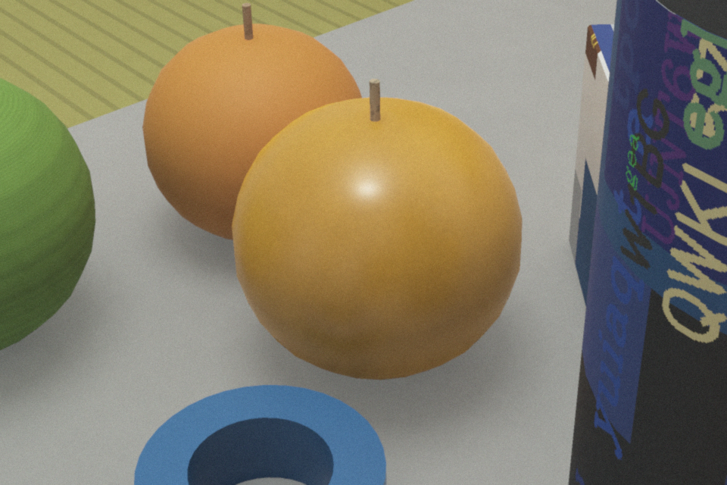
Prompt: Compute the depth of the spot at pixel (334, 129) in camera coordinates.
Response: I'd estimate 29.7 cm.

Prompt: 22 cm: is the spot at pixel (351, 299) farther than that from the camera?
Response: yes

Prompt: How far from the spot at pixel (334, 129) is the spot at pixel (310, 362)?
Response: Roughly 5.8 cm.

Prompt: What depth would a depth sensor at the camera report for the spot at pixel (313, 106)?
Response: 34.4 cm or so.

